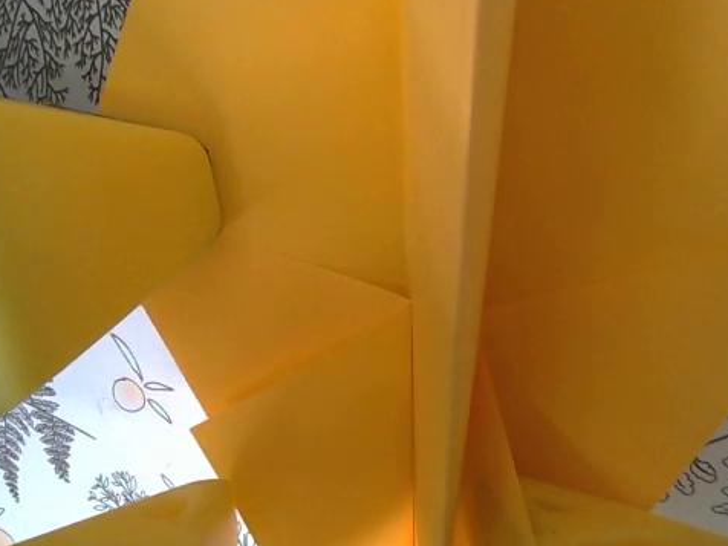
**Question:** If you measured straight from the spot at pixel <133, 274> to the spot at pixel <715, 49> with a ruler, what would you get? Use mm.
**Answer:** 78 millimeters

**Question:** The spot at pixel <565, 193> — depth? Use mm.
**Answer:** 83 millimeters

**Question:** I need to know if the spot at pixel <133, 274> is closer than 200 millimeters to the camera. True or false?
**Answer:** true

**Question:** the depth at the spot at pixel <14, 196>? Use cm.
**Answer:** 6.0 centimeters

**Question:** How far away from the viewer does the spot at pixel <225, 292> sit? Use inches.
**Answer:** 3.6 inches

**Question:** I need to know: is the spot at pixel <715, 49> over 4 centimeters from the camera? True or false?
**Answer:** true

